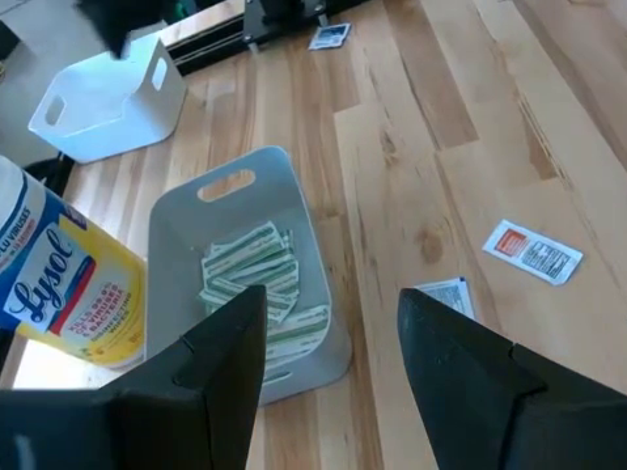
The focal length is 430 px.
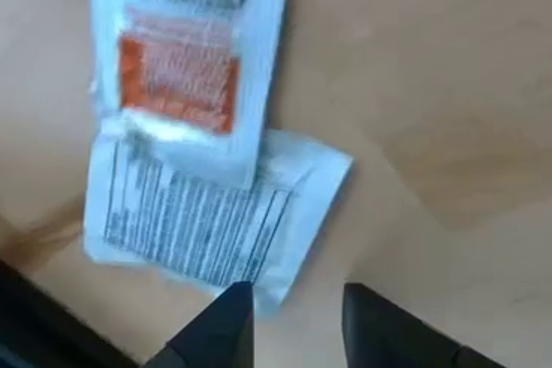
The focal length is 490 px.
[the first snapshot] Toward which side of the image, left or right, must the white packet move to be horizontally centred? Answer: Left
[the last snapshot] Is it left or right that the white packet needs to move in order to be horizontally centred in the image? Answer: Right
